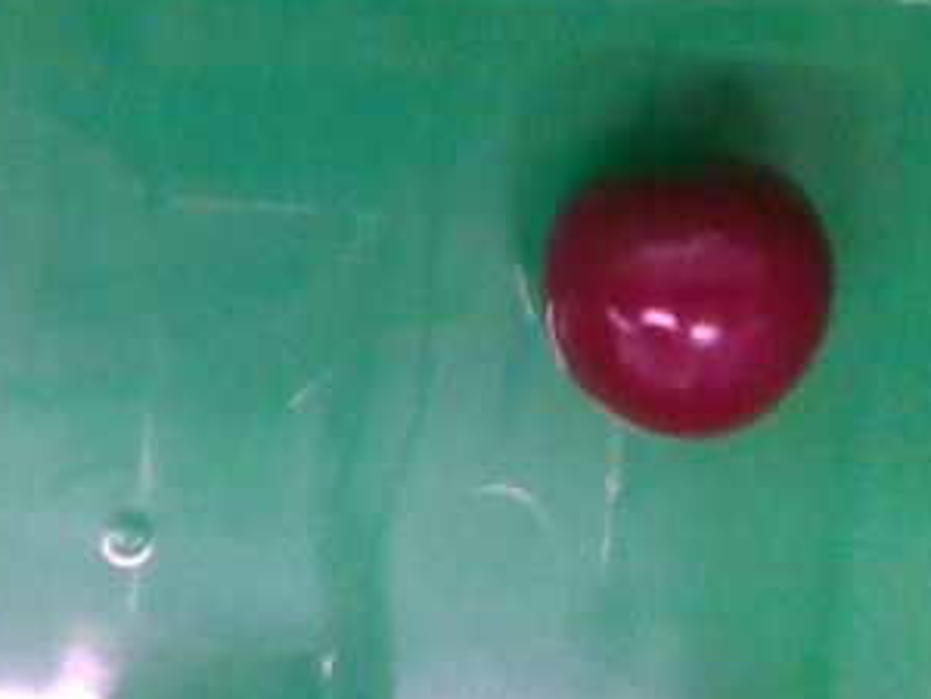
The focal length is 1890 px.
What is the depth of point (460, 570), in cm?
38.2
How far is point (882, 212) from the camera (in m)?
0.37
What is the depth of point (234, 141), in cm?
36.4
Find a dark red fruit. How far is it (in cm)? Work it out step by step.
Location: (684, 281)
Edge pixels: (547, 324), (830, 283)
Size in the image = √((830 − 547)² + (324 − 283)²) = 286 px
True size ≈ 5.0 cm
Distance = focal length × true size / size in the image = 1890 × 5.0 / 286 = 33.0 cm
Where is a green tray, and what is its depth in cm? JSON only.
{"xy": [1, 514], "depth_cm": 37.5}
